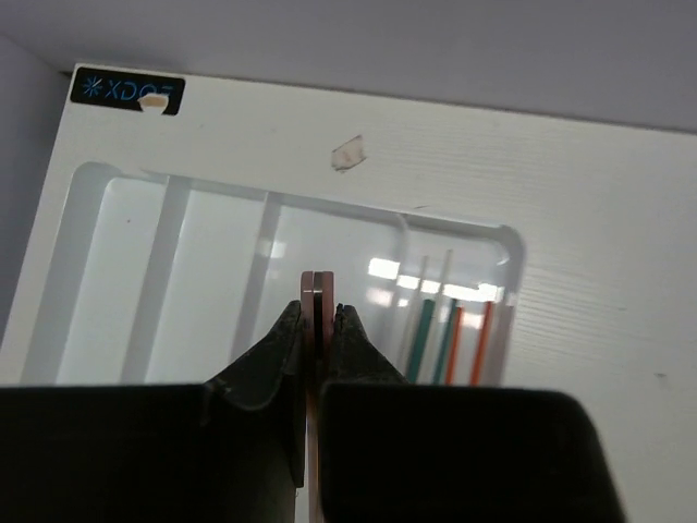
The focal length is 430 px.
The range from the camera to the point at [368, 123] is 33.1 cm.
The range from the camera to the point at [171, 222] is 33.3 cm.
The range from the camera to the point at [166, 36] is 31.1 cm.
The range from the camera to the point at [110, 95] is 37.5 cm.
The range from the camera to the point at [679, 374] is 27.4 cm.
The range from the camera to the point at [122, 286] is 34.9 cm.
